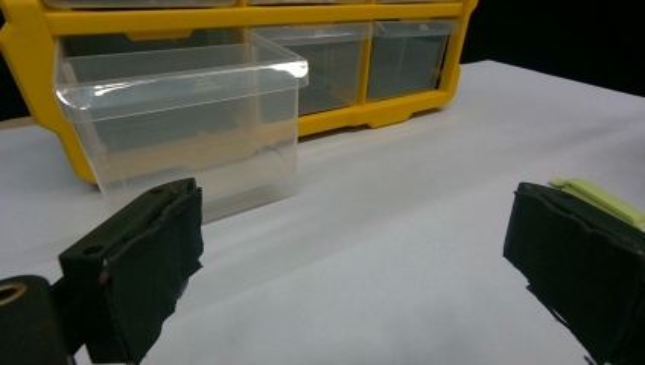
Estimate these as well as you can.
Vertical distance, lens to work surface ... 14.4 cm
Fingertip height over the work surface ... 7.7 cm
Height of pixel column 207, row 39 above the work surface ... 9.8 cm
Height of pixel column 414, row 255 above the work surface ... 0.0 cm
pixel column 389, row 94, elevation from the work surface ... 3.0 cm
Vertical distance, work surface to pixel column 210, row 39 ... 9.8 cm
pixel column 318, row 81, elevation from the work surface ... 5.4 cm
